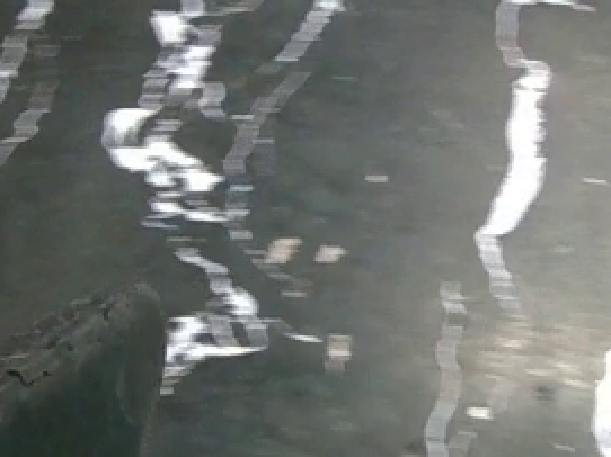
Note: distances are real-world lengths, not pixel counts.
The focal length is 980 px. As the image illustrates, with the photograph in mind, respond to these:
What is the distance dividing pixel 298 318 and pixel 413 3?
0.292 feet

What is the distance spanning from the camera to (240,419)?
238 mm

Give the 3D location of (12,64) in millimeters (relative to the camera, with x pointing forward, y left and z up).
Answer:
(266, 74, 43)

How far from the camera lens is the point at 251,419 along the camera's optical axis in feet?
0.779

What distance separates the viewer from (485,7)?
256 mm

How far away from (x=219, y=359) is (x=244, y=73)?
7.4 centimetres

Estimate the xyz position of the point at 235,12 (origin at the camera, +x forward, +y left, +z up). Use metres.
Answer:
(0.263, 0.018, 0.058)

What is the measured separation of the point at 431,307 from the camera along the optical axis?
0.784ft

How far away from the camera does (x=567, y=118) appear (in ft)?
0.809

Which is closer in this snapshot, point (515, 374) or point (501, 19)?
point (515, 374)

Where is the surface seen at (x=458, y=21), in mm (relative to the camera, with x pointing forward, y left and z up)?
(256, -41, 55)

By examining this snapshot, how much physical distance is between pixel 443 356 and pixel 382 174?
49 millimetres

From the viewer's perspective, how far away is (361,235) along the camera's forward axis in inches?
9.65

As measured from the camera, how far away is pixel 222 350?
9.53 inches

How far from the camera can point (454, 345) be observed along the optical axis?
0.236 meters

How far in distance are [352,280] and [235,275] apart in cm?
2.9

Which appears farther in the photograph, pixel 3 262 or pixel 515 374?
pixel 3 262

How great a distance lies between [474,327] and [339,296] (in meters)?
0.034

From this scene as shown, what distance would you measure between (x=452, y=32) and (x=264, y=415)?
10.9cm

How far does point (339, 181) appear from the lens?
24.9 centimetres
